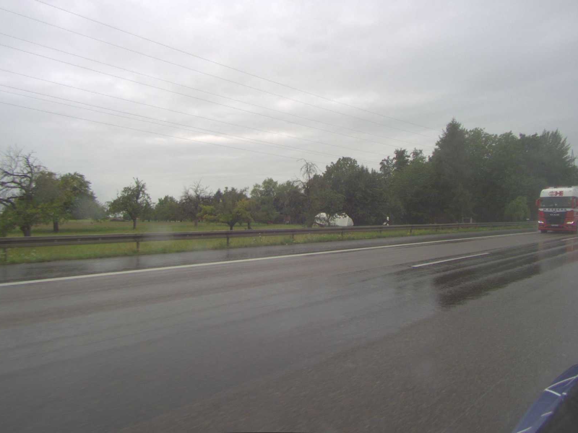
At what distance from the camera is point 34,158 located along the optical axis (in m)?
24.7

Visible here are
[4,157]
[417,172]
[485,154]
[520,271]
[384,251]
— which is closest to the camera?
[520,271]

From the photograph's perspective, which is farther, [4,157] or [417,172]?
[417,172]

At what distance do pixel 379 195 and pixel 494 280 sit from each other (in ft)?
129

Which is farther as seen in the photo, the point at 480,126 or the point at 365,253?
the point at 480,126

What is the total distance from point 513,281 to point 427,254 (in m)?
5.13

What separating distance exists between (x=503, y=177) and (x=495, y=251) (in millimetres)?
57957

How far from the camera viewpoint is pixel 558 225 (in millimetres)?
31587

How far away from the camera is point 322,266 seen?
9805 millimetres

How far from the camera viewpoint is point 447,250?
1469cm

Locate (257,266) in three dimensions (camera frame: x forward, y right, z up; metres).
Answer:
(9.78, -0.87, -1.31)

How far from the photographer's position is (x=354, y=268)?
381 inches

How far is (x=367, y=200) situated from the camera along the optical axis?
46692 millimetres

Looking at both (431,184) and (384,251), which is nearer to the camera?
(384,251)

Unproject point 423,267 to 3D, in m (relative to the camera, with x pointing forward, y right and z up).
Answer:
(9.68, 3.53, -1.30)

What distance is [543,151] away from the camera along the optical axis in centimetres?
6751

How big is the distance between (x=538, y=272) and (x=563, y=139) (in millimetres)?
86867

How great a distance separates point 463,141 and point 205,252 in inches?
2045

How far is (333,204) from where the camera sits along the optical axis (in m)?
48.2

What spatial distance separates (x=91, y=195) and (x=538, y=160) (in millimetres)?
71276

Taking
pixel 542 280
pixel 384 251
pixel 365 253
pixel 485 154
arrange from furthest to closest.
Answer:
pixel 485 154 > pixel 384 251 > pixel 365 253 > pixel 542 280

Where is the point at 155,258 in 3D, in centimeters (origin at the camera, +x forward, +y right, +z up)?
(1127, -428, -129)

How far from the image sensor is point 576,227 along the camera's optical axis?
101 feet
